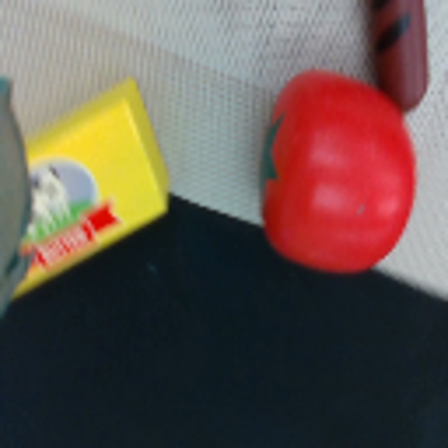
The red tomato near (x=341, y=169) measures 2.0 in across.
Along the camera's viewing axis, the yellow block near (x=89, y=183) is 6.5 in out.
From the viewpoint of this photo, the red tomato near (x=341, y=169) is 5.7 in away.
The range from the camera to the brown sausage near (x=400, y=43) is 6.1 in.
